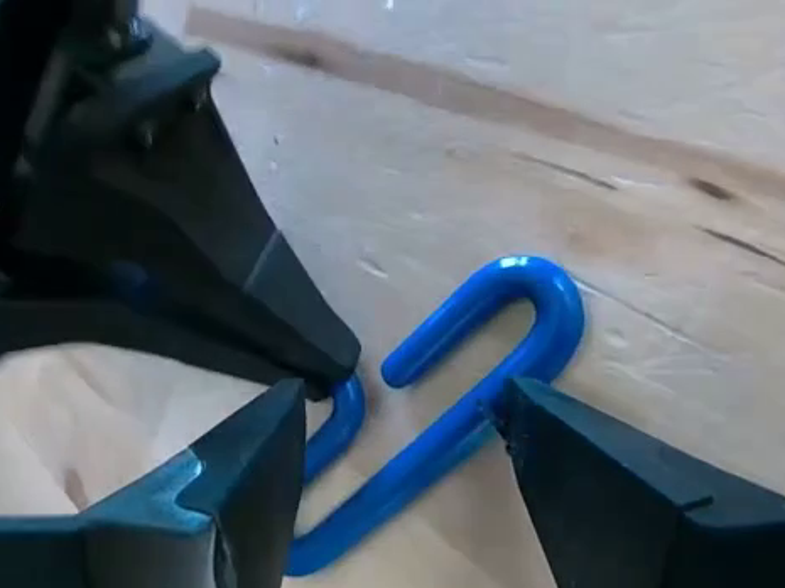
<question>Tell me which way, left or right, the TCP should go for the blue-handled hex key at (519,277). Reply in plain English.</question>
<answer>Right.</answer>
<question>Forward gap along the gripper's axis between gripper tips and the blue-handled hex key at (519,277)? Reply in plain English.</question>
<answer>Still 13 millimeters.</answer>
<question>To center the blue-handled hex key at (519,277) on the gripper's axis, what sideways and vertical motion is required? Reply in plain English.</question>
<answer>Move the gripper 23 millimeters right and 21 millimeters up.</answer>
